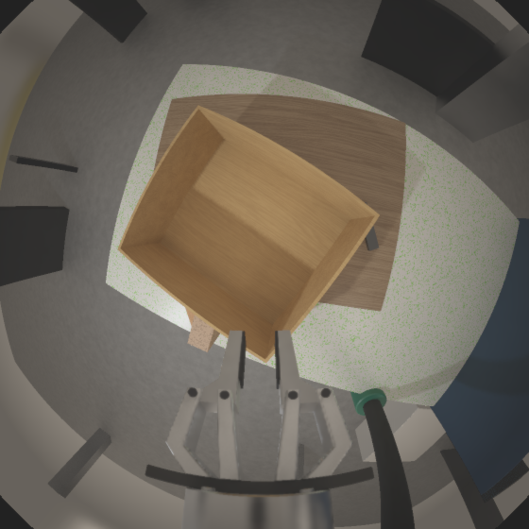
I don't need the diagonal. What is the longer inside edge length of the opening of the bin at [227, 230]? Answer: 31.0 cm
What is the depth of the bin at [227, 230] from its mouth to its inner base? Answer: 13.5 cm
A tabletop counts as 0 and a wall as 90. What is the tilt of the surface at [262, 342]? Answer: 90°
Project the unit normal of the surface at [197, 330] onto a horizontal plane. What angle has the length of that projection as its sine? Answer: 0°
